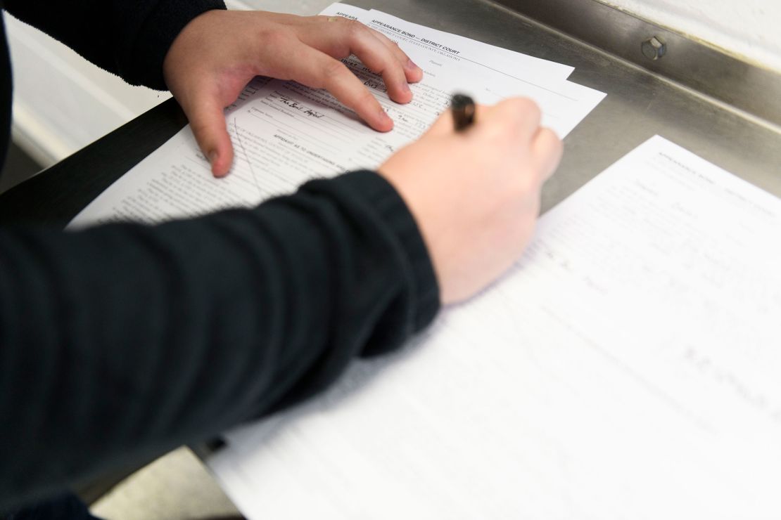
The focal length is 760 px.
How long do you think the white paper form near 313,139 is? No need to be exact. around 315 millimeters
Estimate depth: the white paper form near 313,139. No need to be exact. around 442 millimeters
